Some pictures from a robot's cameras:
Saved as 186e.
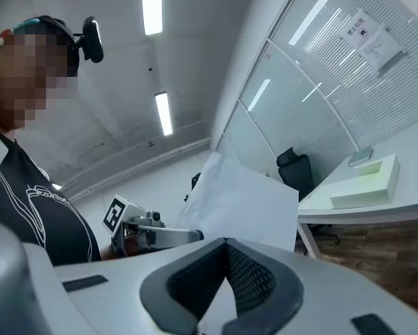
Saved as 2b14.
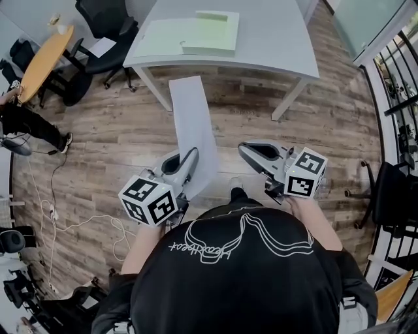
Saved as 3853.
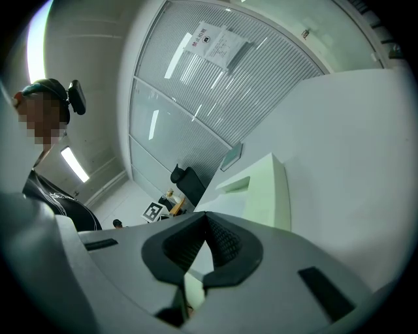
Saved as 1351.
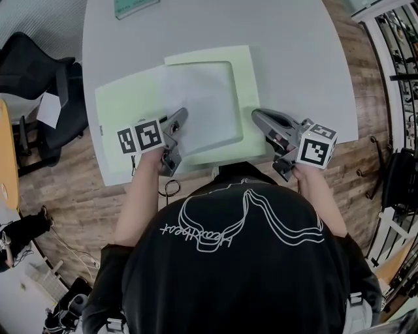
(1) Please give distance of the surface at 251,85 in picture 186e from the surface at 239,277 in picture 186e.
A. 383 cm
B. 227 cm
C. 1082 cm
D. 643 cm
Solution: B
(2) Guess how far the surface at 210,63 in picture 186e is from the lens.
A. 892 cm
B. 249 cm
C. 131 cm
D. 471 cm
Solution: B
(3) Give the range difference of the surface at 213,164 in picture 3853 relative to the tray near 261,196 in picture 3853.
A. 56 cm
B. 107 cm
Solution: B
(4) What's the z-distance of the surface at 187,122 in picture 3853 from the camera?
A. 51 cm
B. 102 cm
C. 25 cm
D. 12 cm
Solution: B
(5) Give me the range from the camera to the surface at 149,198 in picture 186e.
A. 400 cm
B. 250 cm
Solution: A
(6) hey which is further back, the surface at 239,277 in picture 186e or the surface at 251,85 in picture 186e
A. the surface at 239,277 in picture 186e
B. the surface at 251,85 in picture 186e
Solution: B
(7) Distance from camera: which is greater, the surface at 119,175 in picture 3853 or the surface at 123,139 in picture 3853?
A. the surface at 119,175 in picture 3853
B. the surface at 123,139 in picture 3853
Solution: A
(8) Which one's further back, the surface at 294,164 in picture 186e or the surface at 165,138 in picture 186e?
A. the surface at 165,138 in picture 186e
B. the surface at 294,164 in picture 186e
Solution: A
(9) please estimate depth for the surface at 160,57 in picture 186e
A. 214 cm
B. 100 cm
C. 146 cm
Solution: A
